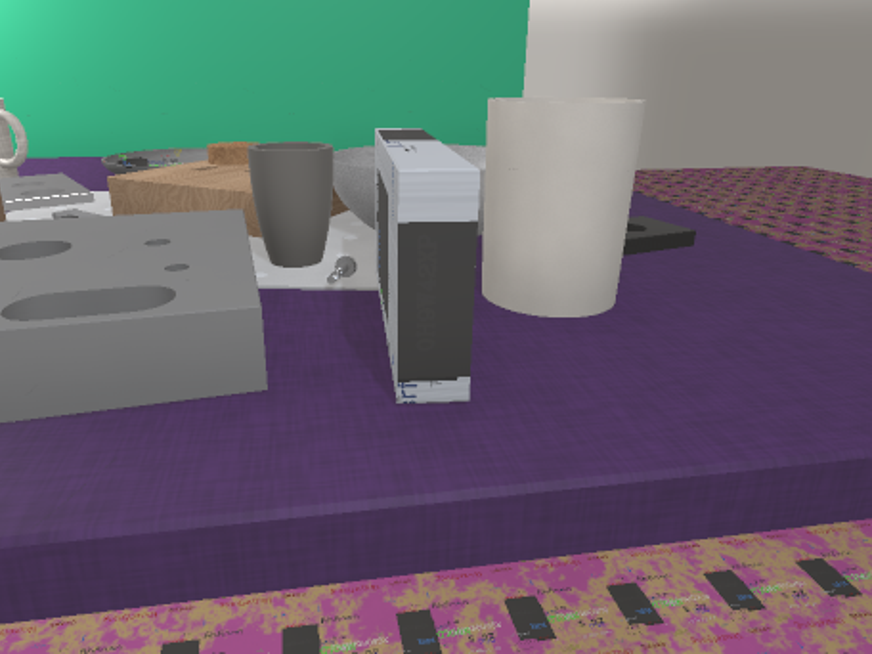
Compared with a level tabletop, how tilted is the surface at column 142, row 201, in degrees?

90

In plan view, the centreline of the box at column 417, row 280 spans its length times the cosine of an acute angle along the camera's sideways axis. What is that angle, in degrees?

82

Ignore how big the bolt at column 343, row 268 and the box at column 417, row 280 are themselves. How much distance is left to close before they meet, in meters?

0.011

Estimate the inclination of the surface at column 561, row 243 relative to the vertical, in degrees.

1

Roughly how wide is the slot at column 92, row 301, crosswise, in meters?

0.028

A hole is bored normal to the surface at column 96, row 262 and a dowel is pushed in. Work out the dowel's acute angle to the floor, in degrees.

90

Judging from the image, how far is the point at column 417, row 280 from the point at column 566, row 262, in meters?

0.114

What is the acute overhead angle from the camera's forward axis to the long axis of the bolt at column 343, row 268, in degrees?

10

